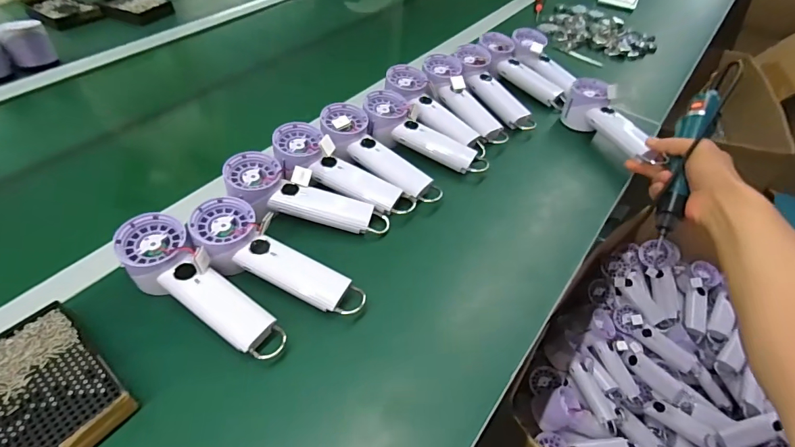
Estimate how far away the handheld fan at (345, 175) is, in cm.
50.5
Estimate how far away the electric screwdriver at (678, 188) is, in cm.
53.3
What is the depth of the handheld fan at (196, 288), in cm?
40.3
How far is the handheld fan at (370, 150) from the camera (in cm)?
53.9
